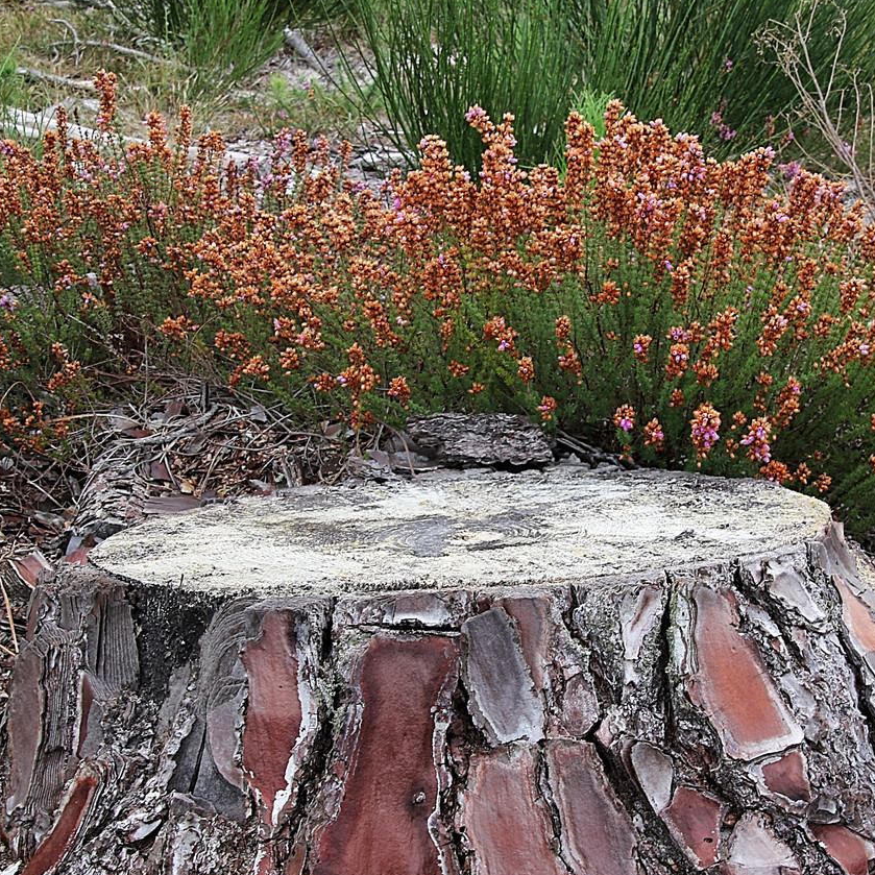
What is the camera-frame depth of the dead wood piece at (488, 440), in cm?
237.1
